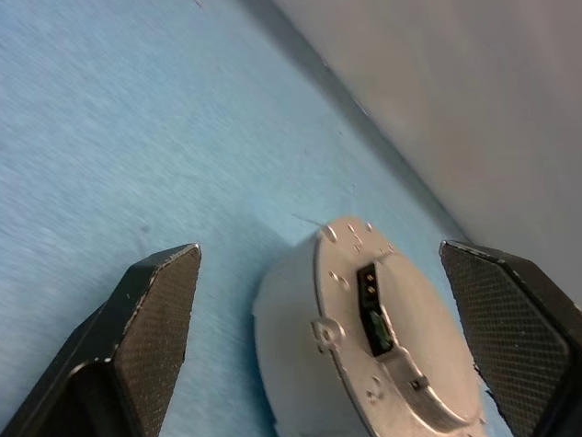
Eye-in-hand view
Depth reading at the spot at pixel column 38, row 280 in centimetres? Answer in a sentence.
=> It's about 8.7 cm away.
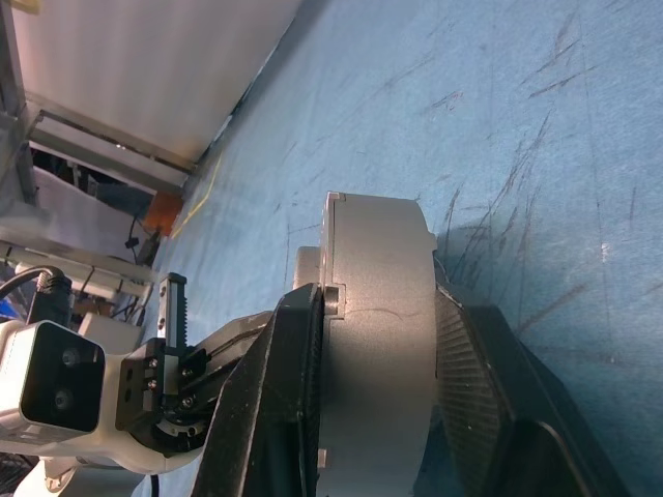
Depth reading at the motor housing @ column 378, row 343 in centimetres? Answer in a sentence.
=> It's about 8.5 cm away.
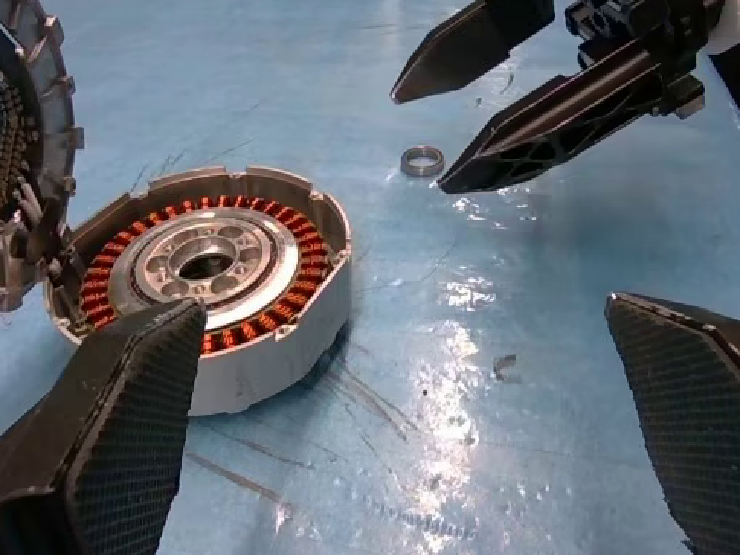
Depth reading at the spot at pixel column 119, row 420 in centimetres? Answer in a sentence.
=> It's about 7.0 cm away.
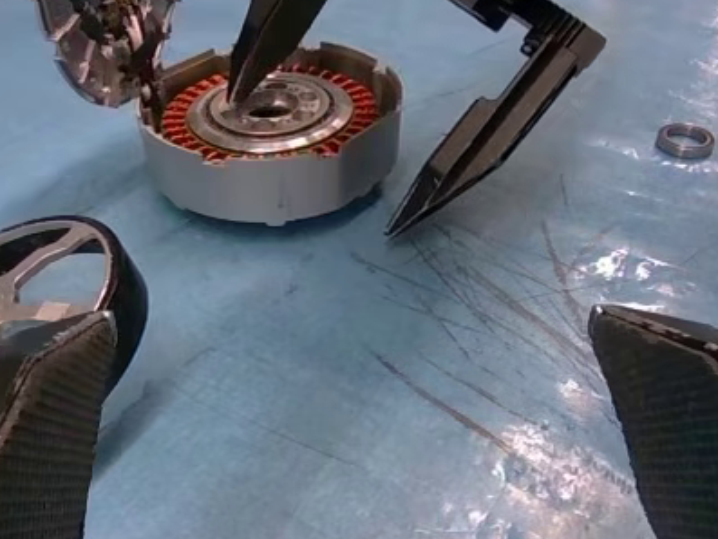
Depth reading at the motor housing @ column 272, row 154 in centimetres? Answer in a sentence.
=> It's about 23.2 cm away.
